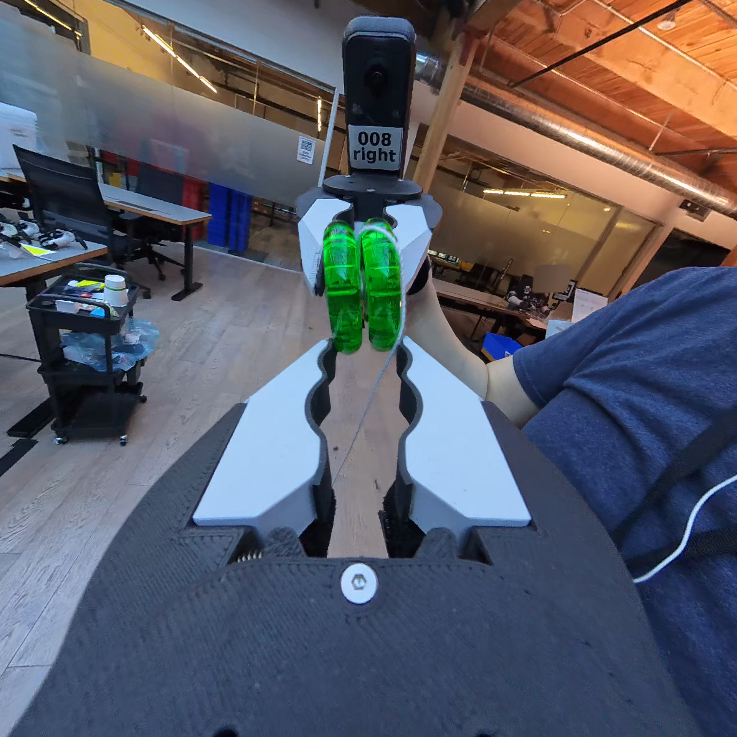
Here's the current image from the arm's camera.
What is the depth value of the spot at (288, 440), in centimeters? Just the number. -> 8.2
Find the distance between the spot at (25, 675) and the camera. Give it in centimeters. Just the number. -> 83.5
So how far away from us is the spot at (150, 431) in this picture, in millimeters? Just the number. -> 1613
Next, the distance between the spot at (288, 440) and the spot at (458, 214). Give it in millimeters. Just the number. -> 5572
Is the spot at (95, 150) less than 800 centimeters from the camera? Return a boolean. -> True
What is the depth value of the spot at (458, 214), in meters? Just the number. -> 4.877
